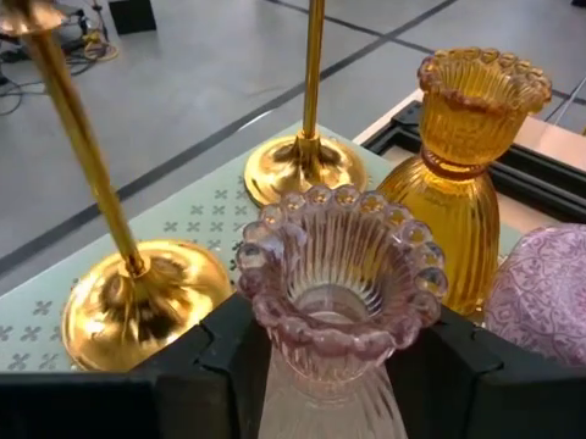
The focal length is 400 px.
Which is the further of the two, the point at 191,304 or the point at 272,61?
the point at 272,61

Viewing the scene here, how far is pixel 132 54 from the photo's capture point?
8.431 ft

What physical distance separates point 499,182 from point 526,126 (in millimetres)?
141

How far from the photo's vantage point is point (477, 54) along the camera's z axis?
0.428ft

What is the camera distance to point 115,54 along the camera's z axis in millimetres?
2567

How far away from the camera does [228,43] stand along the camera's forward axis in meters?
2.68

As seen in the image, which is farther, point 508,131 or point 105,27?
point 105,27

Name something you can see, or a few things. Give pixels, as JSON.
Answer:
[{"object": "pink ribbed glass holder", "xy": [337, 274]}, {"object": "amber glass holder", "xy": [455, 183]}]

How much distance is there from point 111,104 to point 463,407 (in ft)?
7.98

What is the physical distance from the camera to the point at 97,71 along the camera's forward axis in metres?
2.41

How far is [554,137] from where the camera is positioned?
1.704 feet

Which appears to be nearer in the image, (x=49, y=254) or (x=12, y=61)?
(x=49, y=254)

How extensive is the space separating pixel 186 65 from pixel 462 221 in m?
2.63

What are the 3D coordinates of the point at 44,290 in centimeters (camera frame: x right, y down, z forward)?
(-10.9, 3.1, 17.0)

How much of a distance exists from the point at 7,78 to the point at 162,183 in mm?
1452

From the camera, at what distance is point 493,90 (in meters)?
0.12

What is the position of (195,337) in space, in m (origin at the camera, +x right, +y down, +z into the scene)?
(-0.017, 0.021, 0.069)

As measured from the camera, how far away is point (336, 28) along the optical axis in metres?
2.83
